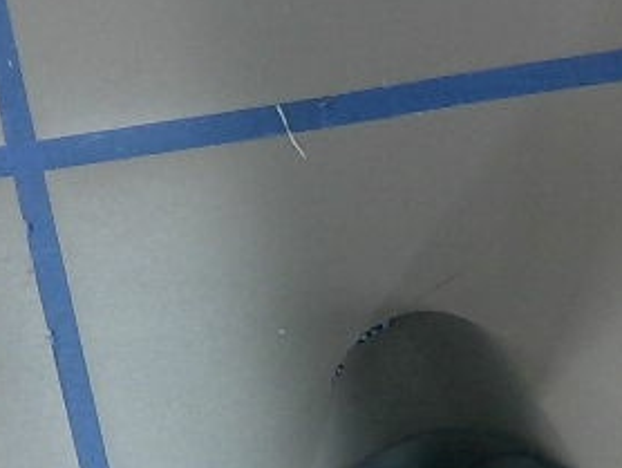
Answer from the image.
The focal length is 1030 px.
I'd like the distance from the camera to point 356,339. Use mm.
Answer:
Approximately 355 millimeters.
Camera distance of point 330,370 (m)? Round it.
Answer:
That's 0.36 meters.
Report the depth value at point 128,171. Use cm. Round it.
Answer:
Roughly 35 centimeters from the viewpoint.
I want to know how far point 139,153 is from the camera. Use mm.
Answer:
Roughly 352 millimeters from the viewpoint.
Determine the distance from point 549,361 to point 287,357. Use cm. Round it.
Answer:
It's about 9 centimeters.
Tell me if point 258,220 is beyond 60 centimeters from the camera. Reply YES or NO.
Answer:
NO
